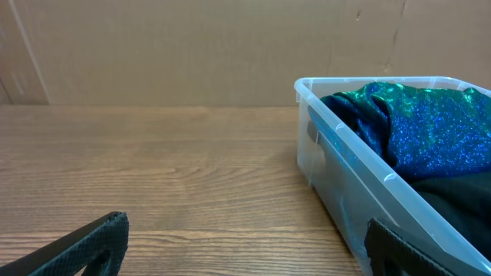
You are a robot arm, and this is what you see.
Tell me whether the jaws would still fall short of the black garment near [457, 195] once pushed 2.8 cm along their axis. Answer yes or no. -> yes
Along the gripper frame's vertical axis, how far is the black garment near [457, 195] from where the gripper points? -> down 3.1 cm
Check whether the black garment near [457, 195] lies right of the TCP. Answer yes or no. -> yes
